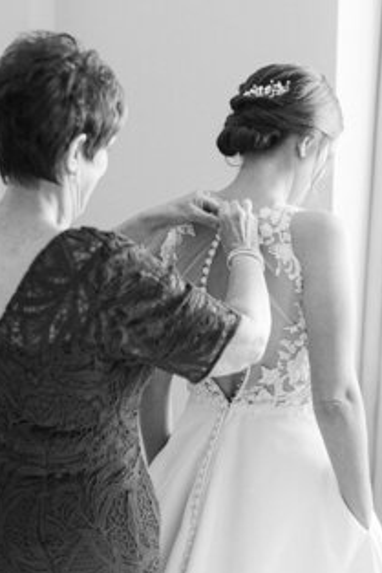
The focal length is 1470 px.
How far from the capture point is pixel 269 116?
2495mm

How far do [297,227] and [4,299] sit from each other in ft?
2.19

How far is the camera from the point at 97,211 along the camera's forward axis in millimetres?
3686

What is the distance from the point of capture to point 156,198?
361 centimetres

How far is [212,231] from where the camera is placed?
2517 millimetres

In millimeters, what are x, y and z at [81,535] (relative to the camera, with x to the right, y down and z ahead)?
(-149, 338, 2036)

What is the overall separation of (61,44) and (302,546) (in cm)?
101

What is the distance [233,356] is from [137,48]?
1.75 meters

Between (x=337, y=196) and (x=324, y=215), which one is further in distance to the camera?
(x=337, y=196)

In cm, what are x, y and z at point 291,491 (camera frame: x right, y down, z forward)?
(17, 35, 253)

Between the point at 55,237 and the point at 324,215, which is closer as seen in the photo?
the point at 55,237

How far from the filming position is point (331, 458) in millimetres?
2504

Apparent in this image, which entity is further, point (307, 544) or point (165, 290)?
point (307, 544)

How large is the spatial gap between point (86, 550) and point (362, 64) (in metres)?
1.85

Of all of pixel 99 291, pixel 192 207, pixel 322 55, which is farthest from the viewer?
pixel 322 55

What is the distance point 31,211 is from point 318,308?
2.15 feet

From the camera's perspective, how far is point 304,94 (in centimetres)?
249

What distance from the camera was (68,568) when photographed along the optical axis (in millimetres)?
2043

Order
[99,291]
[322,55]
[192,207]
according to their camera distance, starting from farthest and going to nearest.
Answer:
1. [322,55]
2. [192,207]
3. [99,291]

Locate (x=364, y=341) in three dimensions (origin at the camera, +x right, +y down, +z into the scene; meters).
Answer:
(0.43, 0.14, 3.67)

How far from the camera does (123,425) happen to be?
204 cm

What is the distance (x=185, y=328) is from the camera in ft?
6.31

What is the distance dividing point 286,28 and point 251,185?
1.01 meters
